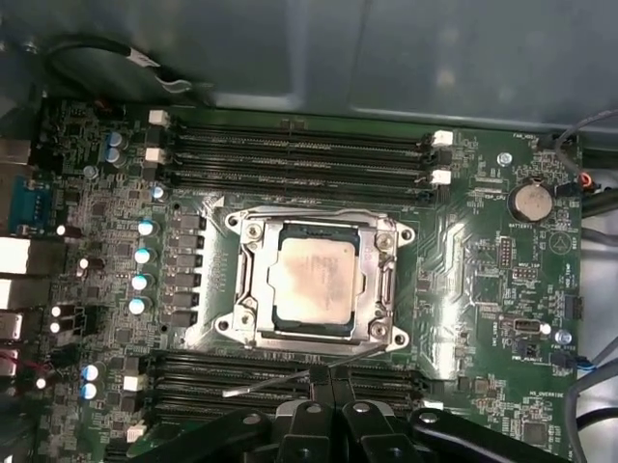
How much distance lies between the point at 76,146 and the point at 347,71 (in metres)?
0.154

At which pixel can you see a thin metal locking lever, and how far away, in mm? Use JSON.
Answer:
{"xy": [266, 384], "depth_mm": 199}

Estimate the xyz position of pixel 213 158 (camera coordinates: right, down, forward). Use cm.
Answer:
(-5.1, -4.2, 20.9)

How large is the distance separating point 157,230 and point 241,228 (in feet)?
0.152

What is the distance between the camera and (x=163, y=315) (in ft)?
0.668

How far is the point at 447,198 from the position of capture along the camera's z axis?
0.634 ft

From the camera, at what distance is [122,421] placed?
20.0 centimetres

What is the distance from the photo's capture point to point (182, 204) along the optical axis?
8.23 inches

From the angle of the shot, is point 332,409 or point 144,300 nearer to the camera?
point 332,409

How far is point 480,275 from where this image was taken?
0.206m

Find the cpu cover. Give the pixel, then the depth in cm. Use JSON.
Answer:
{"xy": [309, 226], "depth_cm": 20.6}

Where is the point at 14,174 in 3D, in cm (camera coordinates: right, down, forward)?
(-15.2, -3.2, 19.7)

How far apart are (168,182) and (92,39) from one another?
71 millimetres

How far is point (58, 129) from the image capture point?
21.2cm

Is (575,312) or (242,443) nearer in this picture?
(242,443)

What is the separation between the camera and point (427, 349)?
0.203 m

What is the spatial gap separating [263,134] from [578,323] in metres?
0.198

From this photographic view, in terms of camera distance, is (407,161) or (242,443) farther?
(407,161)

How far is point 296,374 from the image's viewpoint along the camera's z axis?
19.8cm
